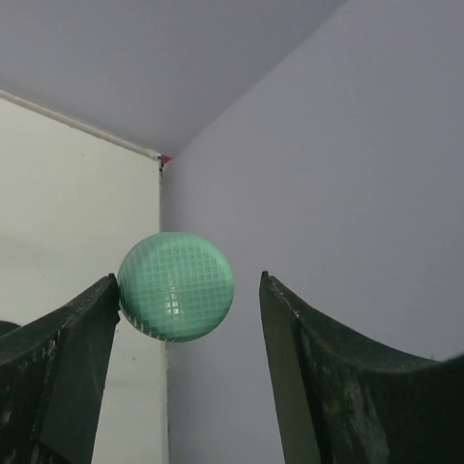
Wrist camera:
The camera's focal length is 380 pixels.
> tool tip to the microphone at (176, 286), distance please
around 0.019m
